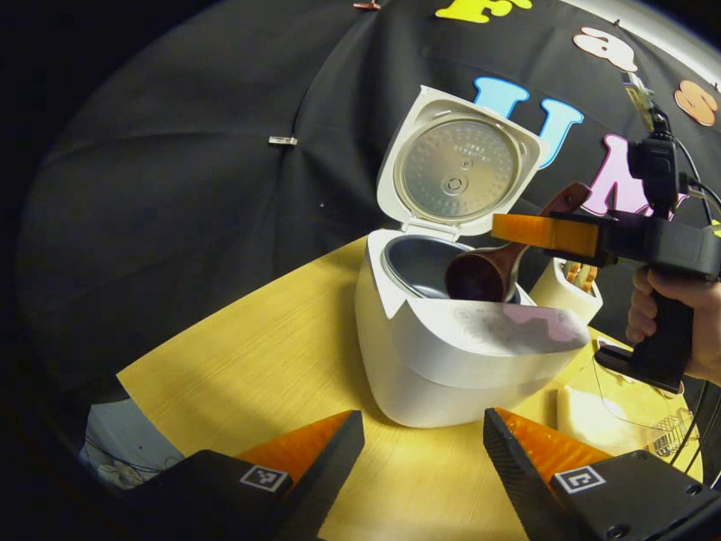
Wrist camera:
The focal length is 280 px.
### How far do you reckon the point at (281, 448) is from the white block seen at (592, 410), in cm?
48.0 centimeters

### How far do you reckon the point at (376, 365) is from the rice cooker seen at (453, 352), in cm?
11.1 centimeters

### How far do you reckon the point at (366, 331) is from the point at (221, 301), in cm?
73.7 centimeters

